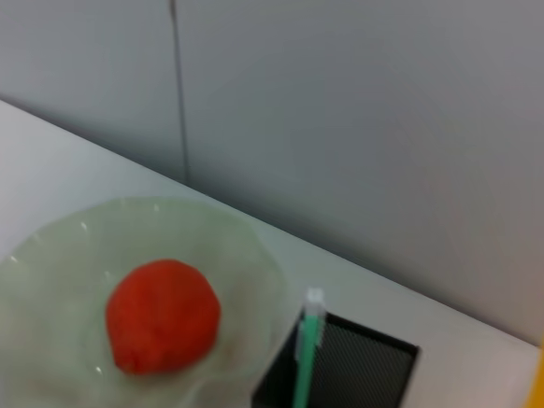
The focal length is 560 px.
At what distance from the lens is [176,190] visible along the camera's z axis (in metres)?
0.595

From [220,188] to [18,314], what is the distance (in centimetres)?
25.0

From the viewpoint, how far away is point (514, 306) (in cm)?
47.4

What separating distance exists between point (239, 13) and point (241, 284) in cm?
22.2

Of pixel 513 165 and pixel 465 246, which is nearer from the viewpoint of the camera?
pixel 513 165

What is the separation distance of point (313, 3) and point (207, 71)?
0.138 meters

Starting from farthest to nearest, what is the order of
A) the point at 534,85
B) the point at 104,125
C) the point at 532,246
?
the point at 104,125
the point at 532,246
the point at 534,85

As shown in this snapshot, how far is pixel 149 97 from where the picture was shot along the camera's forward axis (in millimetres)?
592

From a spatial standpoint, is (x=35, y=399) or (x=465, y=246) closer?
(x=35, y=399)

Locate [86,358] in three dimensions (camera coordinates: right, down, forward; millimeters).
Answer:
(-140, 117, 429)

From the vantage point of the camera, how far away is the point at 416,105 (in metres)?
0.428

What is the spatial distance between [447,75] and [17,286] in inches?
13.93

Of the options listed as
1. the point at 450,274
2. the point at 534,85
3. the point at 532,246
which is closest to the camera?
the point at 534,85

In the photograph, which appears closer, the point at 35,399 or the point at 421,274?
the point at 35,399

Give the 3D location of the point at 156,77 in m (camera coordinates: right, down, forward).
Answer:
(-0.115, -0.127, 0.568)

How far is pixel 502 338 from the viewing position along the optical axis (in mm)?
459

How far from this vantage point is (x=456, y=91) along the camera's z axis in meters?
0.404

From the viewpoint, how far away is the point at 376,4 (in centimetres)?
40.0

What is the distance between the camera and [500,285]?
46.9 cm

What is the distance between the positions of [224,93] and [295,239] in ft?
0.502

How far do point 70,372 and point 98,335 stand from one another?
36 mm

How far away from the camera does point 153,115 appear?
0.604 metres

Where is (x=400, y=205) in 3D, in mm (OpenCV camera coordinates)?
(111, 2, 488)
